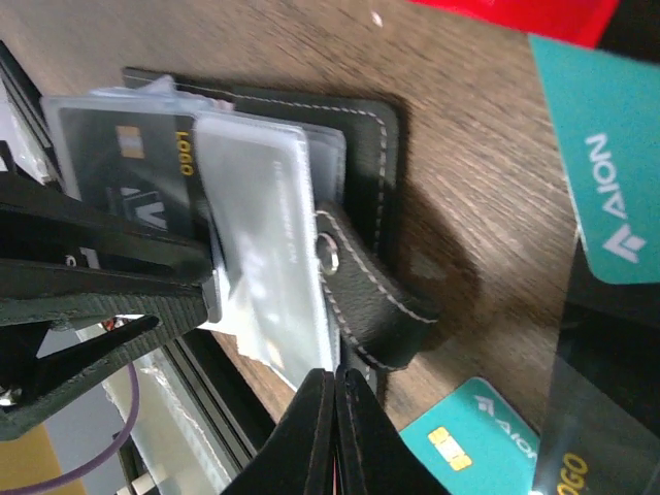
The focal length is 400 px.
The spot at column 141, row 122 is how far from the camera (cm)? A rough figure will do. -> Roughly 13 cm.
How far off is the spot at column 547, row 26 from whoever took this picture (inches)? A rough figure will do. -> Roughly 2 in.
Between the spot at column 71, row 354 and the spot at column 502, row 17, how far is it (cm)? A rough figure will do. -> Roughly 15 cm.
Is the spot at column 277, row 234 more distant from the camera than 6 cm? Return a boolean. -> True
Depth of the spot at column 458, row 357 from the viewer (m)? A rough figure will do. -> Roughly 0.09 m.
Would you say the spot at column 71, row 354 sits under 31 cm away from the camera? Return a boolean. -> True
